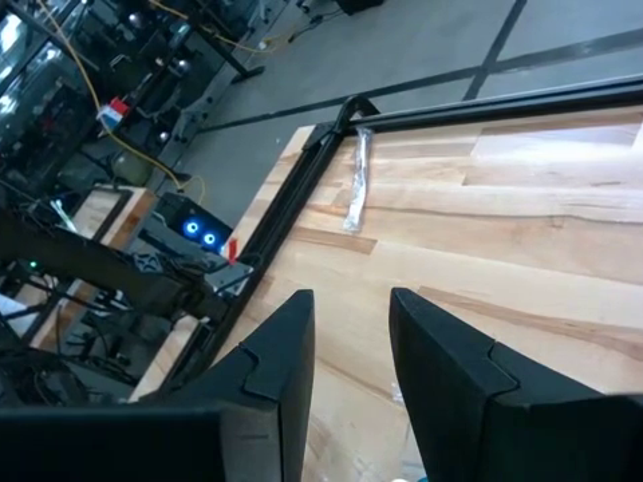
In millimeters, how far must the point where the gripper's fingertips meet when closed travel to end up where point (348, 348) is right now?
401

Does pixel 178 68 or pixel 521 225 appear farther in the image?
pixel 178 68

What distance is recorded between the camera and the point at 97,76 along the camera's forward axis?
12.238ft

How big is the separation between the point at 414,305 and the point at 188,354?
651mm

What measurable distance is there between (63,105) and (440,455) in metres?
4.41

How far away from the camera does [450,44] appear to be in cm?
235.0

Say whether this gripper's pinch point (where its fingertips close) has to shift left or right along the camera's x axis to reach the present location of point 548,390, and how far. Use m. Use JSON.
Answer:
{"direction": "right", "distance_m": 0.022}

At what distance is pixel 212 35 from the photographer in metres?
4.67

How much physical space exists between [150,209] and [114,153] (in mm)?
2959

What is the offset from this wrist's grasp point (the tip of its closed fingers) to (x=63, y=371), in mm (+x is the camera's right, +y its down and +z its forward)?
(-209, 83, 224)

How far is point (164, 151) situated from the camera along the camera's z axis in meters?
4.61

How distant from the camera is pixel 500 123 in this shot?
52.3cm

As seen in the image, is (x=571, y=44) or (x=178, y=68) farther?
(x=178, y=68)

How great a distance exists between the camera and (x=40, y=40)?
371.4 cm

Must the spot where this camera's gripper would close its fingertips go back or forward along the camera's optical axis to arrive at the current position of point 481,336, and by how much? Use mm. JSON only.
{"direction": "back", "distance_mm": 31}

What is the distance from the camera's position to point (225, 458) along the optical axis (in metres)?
0.04

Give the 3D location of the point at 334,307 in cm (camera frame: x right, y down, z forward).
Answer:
(1.6, 8.3, 55.1)

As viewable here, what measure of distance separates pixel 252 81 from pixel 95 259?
445.8 centimetres

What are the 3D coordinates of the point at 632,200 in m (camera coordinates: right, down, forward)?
(0.264, -0.035, 0.368)

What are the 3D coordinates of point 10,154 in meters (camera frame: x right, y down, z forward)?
(-2.556, -0.708, 3.520)

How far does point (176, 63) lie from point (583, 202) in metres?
4.55

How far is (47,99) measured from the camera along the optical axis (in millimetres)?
3629

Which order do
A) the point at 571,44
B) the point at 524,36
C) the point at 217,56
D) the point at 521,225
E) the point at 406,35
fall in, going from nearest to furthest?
1. the point at 521,225
2. the point at 571,44
3. the point at 524,36
4. the point at 406,35
5. the point at 217,56

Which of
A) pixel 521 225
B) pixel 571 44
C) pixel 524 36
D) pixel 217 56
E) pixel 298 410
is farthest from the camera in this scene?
pixel 217 56

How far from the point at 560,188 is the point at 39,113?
4237mm

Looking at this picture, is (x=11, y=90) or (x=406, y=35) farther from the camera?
(x=11, y=90)

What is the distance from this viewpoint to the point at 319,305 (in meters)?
0.57
